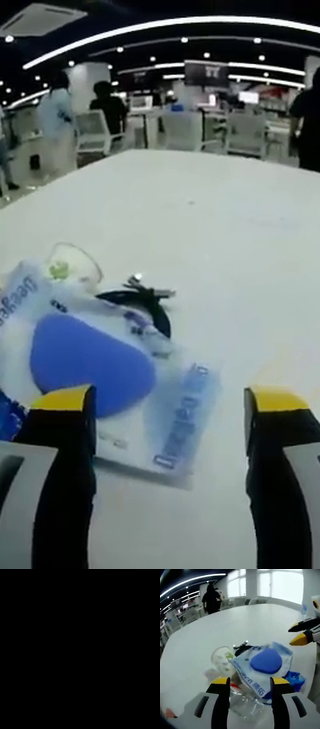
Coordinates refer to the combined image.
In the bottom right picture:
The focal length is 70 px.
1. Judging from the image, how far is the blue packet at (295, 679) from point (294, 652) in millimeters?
134
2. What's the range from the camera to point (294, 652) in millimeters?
231
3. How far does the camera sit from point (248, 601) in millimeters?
2132
